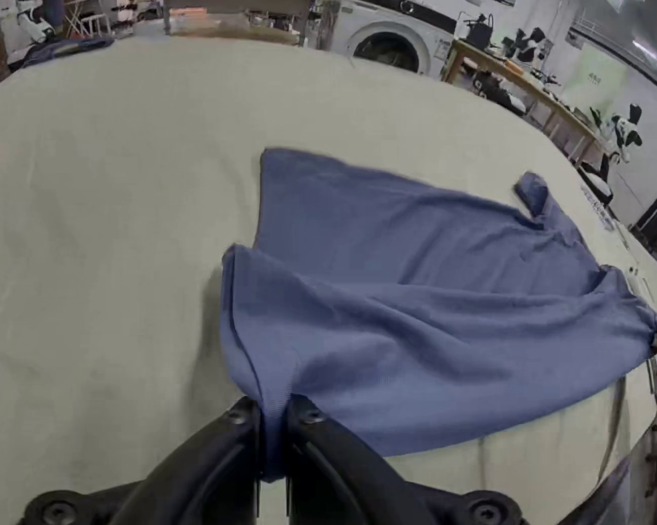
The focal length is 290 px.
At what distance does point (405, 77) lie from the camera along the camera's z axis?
767 millimetres

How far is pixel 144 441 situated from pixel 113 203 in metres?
0.208

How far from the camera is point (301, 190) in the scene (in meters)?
0.290

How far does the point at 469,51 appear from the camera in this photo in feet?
3.951

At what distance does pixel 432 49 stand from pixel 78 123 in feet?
5.104

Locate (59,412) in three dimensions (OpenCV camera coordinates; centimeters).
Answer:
(-17.1, 10.2, 11.4)

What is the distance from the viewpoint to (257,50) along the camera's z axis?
0.613 metres

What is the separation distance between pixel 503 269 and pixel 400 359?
0.172 metres

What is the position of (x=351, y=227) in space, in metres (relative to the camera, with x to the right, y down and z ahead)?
(0.021, -0.031, 0.256)

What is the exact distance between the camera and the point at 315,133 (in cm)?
37.4

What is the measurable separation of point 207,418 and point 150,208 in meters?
0.186

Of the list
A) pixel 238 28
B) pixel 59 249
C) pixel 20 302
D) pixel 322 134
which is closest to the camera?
pixel 20 302

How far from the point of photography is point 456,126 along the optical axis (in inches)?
22.97

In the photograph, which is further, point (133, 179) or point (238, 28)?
point (238, 28)

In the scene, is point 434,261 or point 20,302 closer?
point 20,302

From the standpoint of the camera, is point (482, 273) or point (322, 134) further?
point (322, 134)

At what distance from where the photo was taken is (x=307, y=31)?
1.284m

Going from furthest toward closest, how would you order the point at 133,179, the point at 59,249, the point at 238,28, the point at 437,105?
1. the point at 238,28
2. the point at 437,105
3. the point at 133,179
4. the point at 59,249

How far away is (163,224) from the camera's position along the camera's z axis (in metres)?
0.218

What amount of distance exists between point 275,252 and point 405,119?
0.421 meters

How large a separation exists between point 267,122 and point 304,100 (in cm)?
12.1

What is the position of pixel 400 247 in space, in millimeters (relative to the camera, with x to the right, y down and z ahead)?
(63, -14, 252)

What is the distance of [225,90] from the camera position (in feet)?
1.316
